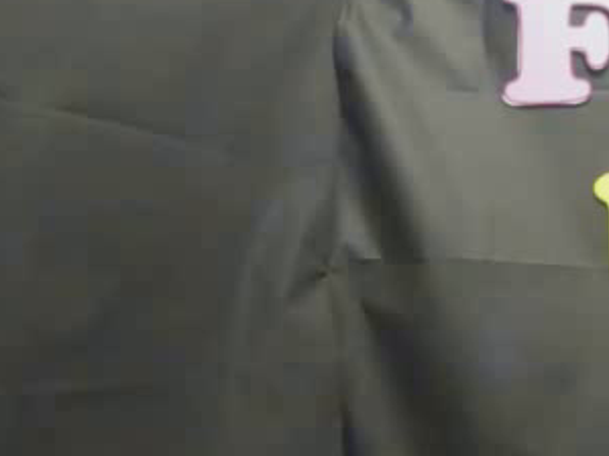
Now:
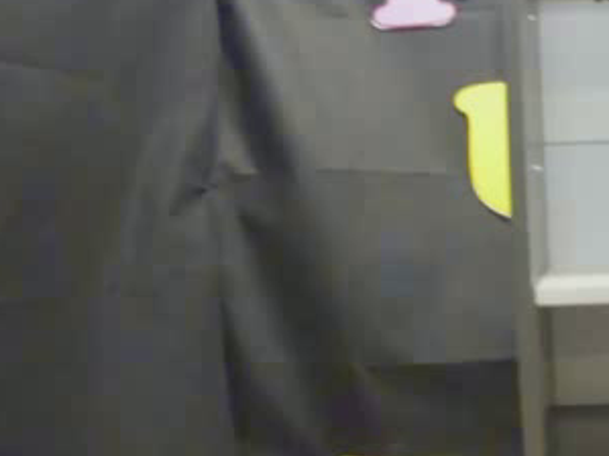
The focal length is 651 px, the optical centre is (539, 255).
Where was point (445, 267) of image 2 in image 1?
[585, 367]
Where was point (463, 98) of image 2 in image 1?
[604, 186]
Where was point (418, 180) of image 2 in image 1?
[557, 273]
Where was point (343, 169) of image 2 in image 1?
[477, 259]
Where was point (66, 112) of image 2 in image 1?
[173, 183]
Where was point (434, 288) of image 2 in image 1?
[576, 388]
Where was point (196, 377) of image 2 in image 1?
out of view
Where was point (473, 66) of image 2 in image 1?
out of view
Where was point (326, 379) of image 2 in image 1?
out of view
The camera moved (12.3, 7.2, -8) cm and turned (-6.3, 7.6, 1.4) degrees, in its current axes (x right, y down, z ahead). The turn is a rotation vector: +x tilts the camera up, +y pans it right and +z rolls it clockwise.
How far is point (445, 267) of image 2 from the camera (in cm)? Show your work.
Same point in image 1: (585, 367)
Lens distortion: too large to triangulate
Depth by eye ~ 127.1 cm
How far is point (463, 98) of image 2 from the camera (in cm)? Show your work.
Same point in image 1: (604, 186)
Lens distortion: too large to triangulate
Depth by eye ~ 131.2 cm
